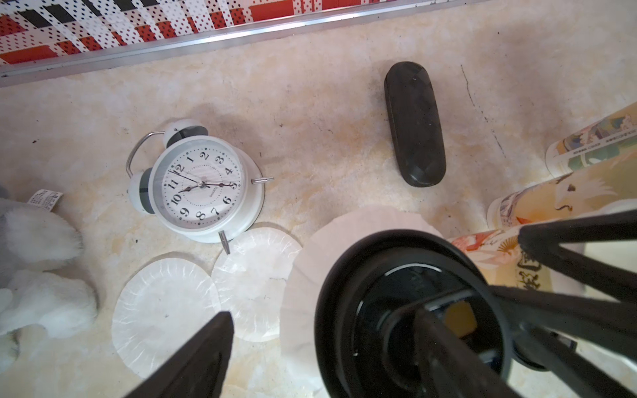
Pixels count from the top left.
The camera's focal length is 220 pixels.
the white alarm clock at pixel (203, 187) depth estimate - 24.6 cm
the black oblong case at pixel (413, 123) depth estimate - 28.0 cm
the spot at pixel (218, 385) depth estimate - 8.4 cm
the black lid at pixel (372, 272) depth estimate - 9.6 cm
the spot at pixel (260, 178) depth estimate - 26.6 cm
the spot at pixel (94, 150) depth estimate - 29.3 cm
